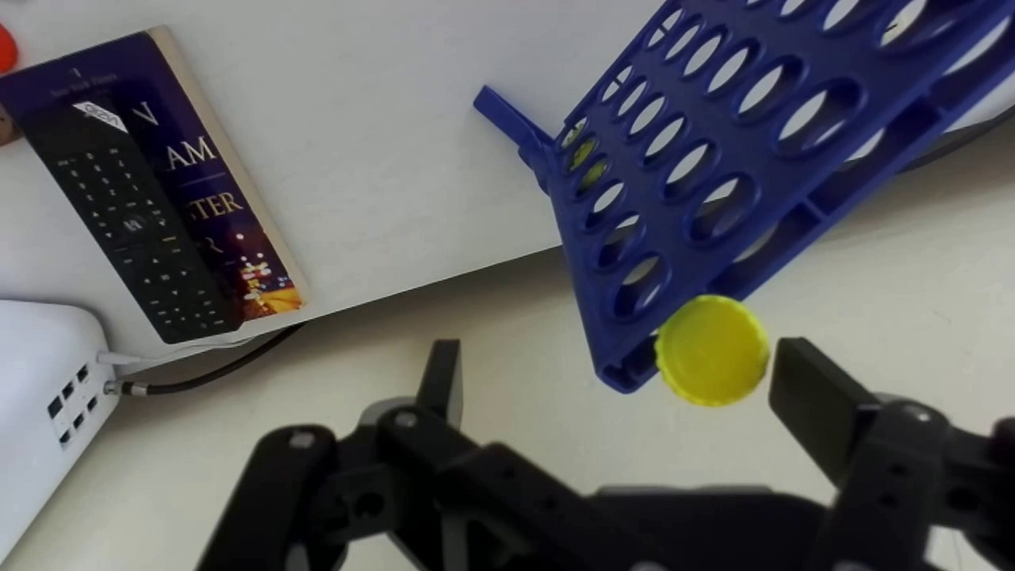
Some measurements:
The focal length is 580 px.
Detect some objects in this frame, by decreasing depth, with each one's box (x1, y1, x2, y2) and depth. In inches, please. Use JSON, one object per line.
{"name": "black cable", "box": [118, 324, 304, 396], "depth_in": 17.5}
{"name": "white router", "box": [0, 301, 118, 562], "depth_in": 15.2}
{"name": "red disc", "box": [0, 25, 18, 73], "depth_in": 13.3}
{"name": "dark blue book", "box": [0, 26, 304, 320], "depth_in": 13.0}
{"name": "black remote control", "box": [19, 97, 243, 343], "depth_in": 12.7}
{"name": "blue connect four grid", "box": [475, 0, 1015, 393], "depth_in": 7.5}
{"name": "yellow disc", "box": [655, 295, 770, 407], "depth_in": 6.5}

